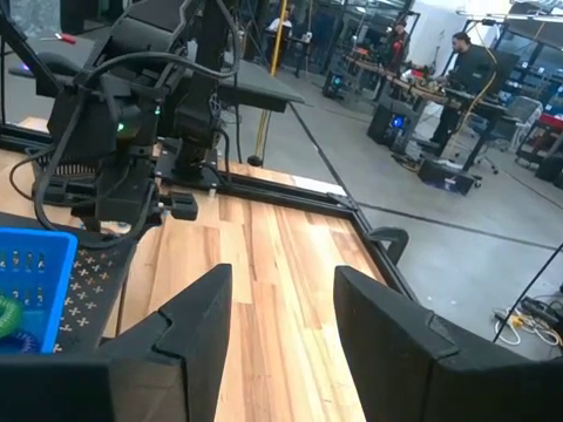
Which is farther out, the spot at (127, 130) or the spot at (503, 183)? spot at (503, 183)
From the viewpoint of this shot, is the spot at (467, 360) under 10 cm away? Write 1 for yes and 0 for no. 1
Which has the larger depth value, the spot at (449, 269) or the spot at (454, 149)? spot at (454, 149)
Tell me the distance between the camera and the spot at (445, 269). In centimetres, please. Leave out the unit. 274
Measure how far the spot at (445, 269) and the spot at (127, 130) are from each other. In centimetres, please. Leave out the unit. 276
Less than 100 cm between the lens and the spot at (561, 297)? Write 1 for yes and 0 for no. 0
